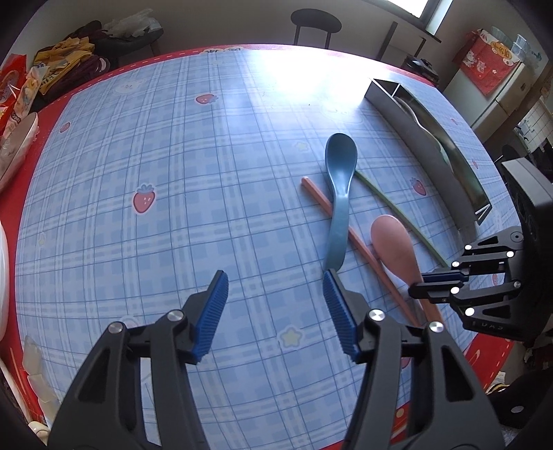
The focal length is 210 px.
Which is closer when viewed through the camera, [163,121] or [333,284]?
[333,284]

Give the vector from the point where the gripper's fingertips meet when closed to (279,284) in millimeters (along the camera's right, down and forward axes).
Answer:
(2, 14, 34)

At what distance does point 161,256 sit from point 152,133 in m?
0.15

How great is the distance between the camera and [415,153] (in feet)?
0.85

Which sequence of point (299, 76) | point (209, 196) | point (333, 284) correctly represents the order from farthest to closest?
point (299, 76) → point (209, 196) → point (333, 284)

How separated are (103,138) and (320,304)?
31.9 cm

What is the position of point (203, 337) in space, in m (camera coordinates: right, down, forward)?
(-0.026, 0.042, 0.066)

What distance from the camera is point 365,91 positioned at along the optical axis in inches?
12.44

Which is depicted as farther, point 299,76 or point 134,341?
point 299,76

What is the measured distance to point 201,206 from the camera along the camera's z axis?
180 millimetres

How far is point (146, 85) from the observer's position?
246 millimetres

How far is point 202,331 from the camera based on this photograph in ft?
0.22

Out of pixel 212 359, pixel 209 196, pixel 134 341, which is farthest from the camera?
pixel 209 196

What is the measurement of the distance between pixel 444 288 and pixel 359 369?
4.04 inches

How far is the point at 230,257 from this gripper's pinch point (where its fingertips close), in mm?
52

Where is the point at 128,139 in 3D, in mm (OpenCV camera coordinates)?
(-179, -101, 198)

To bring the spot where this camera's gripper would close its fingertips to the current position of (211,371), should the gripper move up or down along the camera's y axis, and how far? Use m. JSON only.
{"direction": "down", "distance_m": 0.078}

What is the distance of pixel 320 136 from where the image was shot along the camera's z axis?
0.24m

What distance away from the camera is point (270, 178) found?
20.2 centimetres

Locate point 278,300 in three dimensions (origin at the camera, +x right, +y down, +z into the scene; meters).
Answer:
(0.001, 0.060, 0.159)

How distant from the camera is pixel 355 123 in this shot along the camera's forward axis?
263 millimetres

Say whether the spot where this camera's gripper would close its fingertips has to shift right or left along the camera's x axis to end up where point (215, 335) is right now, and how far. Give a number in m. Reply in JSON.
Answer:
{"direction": "left", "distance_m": 0.045}

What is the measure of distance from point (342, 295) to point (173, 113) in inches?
10.68

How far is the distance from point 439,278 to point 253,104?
0.958 feet

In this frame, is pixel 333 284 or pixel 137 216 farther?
pixel 137 216

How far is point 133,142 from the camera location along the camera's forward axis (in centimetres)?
19.8

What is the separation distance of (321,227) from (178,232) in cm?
12.6
